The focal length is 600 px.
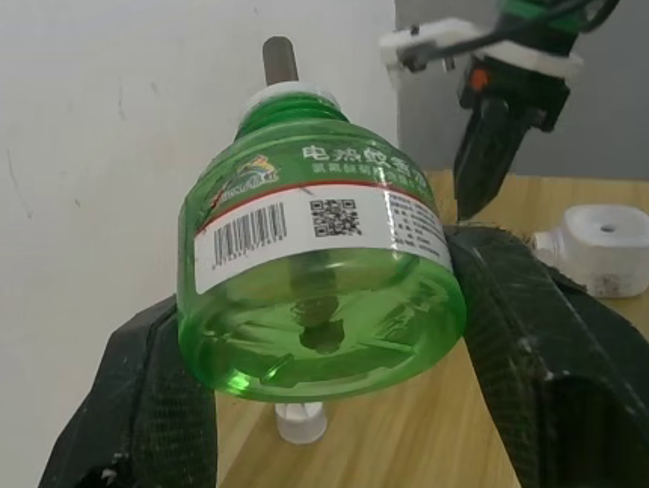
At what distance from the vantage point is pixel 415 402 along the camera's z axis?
1.208 feet

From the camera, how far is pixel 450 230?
0.319 feet

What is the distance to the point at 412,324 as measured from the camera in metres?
0.087

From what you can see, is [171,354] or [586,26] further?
[586,26]

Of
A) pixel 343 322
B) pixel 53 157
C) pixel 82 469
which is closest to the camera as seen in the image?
pixel 82 469

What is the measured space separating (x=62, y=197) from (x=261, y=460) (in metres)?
0.180

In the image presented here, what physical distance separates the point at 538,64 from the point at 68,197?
10.25 inches

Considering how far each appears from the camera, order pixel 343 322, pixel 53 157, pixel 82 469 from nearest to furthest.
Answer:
pixel 82 469 < pixel 343 322 < pixel 53 157

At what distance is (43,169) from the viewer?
299 mm

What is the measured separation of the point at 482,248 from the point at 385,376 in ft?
0.087

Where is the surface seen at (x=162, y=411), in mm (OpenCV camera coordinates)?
(-20, 21, 73)

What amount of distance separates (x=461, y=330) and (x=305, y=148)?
0.035m

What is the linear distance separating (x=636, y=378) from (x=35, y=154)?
297 mm

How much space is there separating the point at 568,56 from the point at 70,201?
0.911 feet

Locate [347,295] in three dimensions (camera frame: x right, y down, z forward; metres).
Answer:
(0.003, 0.007, 0.080)

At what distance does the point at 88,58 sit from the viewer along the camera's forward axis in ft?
1.052

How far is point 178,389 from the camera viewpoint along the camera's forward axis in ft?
0.267

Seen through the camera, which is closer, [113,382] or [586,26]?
[113,382]

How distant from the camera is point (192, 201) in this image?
0.092 metres

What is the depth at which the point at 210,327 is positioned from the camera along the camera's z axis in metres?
0.081

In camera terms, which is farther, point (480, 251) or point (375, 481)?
point (375, 481)

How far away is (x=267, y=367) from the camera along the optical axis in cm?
9.0

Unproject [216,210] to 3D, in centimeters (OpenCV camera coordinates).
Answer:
(-1.6, -0.5, 8.5)
